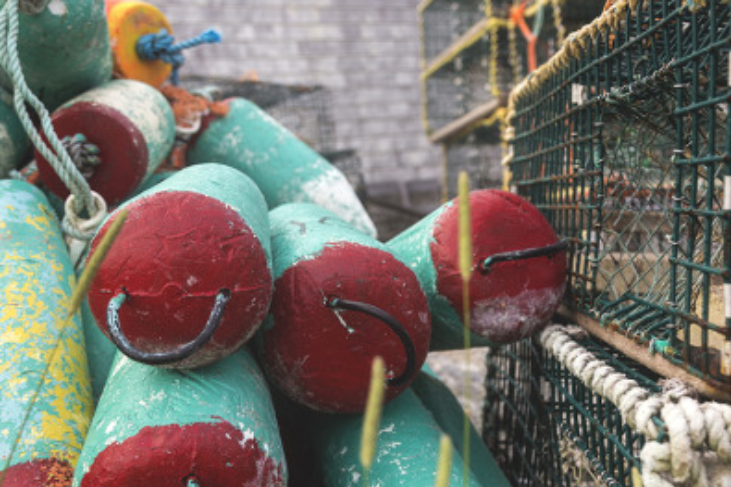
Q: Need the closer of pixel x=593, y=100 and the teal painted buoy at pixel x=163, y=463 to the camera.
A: the teal painted buoy at pixel x=163, y=463
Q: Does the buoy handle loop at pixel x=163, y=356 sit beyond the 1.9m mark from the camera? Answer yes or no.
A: no
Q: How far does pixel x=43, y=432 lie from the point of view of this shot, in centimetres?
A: 90.8cm
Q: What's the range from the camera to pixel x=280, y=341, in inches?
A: 35.1in
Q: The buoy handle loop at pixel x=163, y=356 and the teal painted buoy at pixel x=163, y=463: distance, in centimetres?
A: 7.9cm
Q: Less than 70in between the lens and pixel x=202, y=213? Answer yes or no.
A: yes
